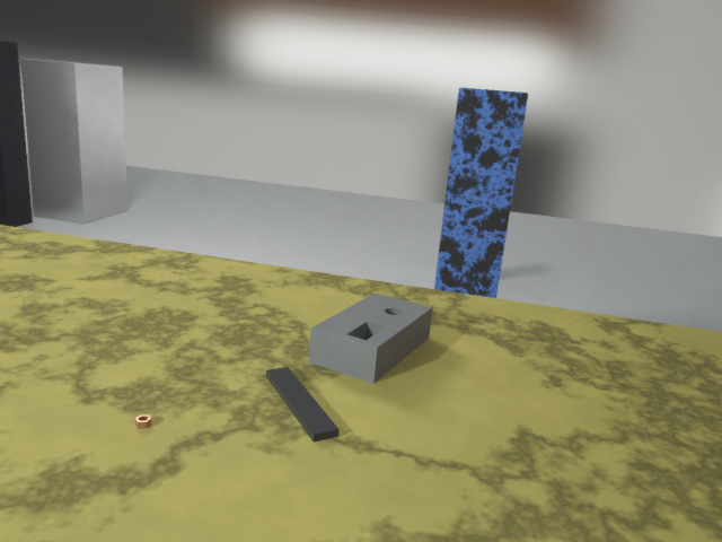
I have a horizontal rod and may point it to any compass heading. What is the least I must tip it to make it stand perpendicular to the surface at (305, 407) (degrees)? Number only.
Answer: 90
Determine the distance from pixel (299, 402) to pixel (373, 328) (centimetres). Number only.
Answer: 12
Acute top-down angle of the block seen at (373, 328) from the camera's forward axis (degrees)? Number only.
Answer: 27
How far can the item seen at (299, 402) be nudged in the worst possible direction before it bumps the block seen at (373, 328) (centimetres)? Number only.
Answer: 3
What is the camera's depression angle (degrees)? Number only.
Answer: 17
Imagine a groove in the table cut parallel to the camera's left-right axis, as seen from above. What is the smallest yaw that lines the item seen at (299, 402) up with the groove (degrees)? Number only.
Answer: 63
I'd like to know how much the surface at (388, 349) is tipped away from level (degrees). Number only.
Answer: 90
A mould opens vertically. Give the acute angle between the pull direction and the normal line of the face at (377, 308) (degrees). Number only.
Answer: 0
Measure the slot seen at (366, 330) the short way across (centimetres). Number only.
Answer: 2
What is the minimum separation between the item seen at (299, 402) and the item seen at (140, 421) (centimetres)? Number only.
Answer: 10
